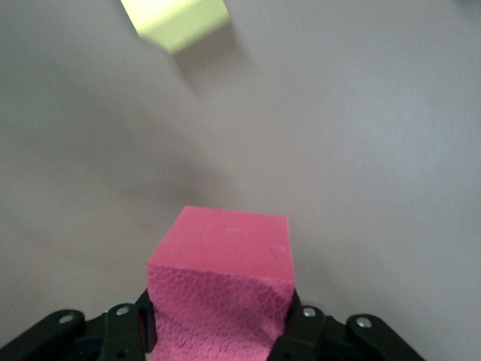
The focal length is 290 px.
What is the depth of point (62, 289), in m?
0.328
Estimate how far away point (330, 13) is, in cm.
23.0
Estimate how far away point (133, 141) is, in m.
0.276
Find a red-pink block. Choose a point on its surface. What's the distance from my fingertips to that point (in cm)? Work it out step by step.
Where the fingertips would meet: at (224, 293), depth ~ 16.4 cm
Red-pink block: at (221, 267), depth ~ 11.6 cm
Forward = object depth - fingertip depth = 11.6 - 16.4 = -4.8 cm
Right of the fingertips ~ 0.2 cm
Down from the fingertips ~ -2.9 cm
Total distance = sqrt(forward**2 + right**2 + down**2) = sqrt((-4.8)**2 + 0.2**2 + (-2.9)**2) = 5.6 cm
